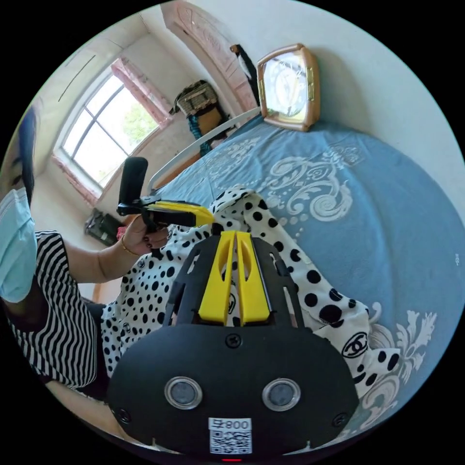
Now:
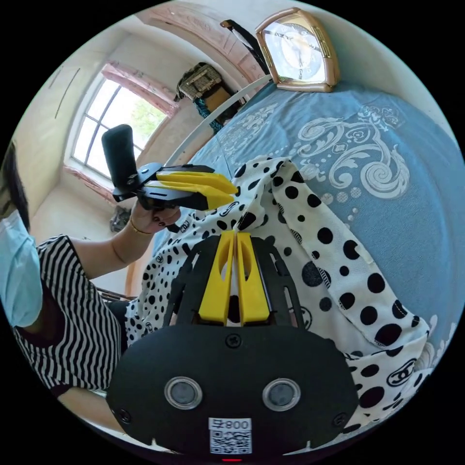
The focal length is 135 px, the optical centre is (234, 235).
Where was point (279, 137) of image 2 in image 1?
[256, 170]
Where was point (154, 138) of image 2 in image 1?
[143, 146]
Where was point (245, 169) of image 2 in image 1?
[224, 195]
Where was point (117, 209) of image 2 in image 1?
[94, 211]
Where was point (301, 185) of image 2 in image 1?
[264, 211]
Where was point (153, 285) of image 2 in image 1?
[133, 288]
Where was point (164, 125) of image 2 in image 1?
[154, 135]
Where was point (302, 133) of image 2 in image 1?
[273, 169]
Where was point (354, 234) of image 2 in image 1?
[298, 245]
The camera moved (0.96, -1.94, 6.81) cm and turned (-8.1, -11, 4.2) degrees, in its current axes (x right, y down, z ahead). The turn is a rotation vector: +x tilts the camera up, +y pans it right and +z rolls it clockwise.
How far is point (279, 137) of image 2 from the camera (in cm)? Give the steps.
Same point in image 1: (256, 170)
Lens distortion: too large to triangulate
Depth by eye ≈ 27.5 cm
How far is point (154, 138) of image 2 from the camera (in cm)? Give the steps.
Same point in image 1: (143, 146)
Lens distortion: too large to triangulate
Depth by eye ≈ 217.8 cm
